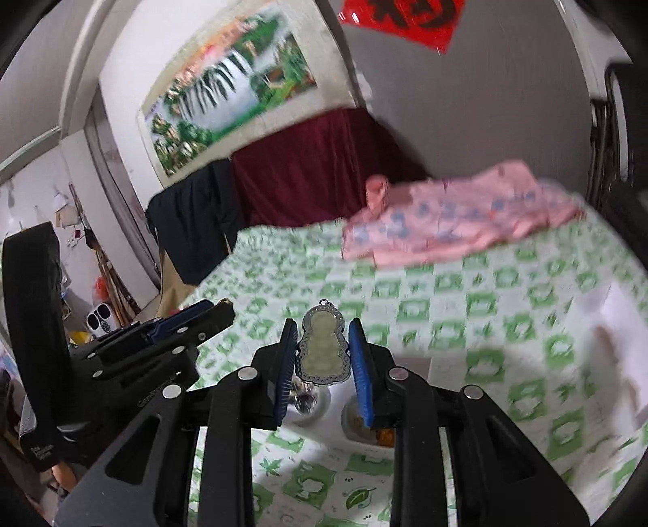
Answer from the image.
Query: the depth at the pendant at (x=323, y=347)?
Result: Approx. 4.8in.
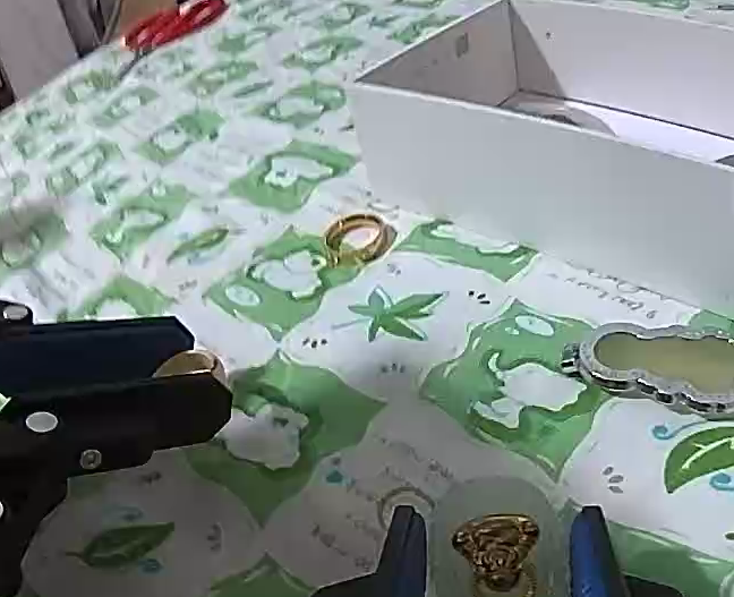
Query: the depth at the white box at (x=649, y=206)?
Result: Approx. 6.4in.
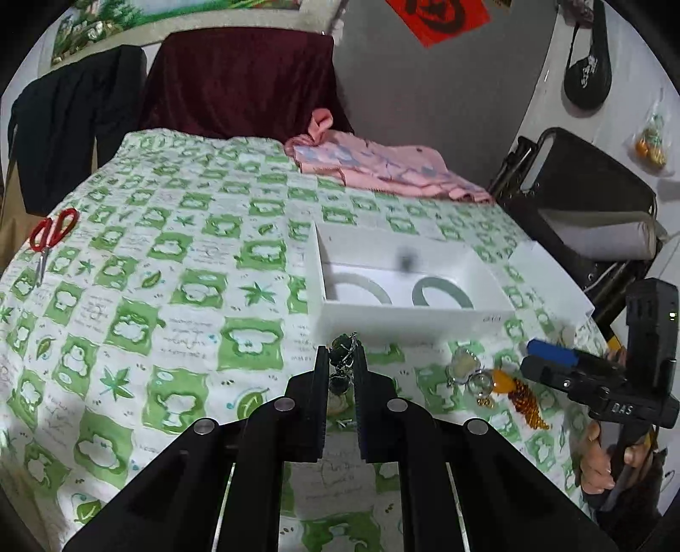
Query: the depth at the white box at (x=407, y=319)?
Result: Approx. 7.1in.
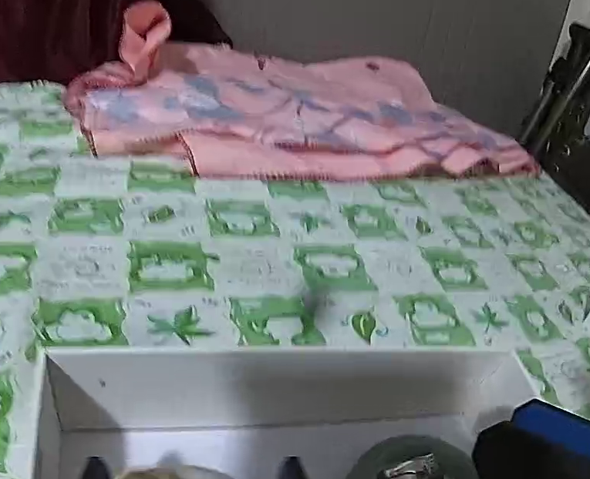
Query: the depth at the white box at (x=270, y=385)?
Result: Approx. 6.2in.
